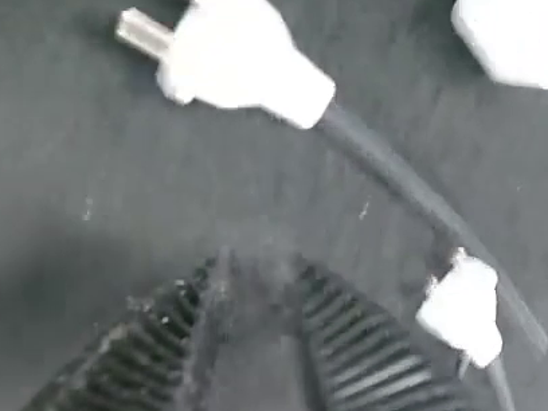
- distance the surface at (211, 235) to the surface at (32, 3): 6.4 centimeters.
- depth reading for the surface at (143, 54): 12.2 centimeters.
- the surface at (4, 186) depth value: 12.1 centimeters.
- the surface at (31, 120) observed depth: 11.8 centimeters.
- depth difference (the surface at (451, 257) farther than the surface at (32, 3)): 8.3 centimeters.
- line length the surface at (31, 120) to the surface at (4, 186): 1.4 centimeters.
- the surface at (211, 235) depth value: 14.8 centimeters.
